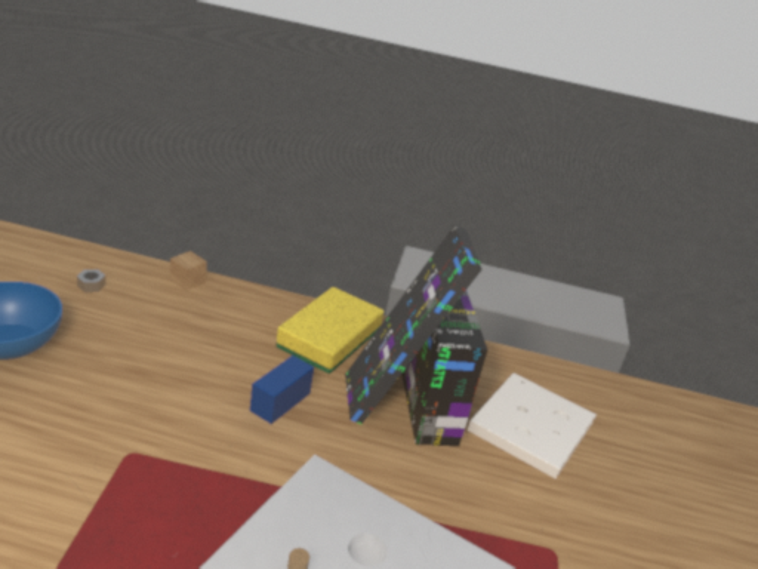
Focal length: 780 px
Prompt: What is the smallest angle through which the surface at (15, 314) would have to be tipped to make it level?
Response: approx. 44°

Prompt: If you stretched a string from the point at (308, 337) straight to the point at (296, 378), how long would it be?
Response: approx. 7.9 cm

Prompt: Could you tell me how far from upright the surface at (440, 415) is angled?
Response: approx. 0°

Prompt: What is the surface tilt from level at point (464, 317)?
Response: approx. 0°

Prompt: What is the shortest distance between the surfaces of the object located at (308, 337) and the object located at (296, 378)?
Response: approx. 3.6 cm

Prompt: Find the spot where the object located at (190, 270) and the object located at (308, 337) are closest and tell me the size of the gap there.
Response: approx. 13.3 cm

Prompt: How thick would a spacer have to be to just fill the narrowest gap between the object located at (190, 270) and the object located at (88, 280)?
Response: approx. 7.0 cm

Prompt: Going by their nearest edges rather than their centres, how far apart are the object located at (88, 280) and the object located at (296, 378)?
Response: approx. 24.6 cm

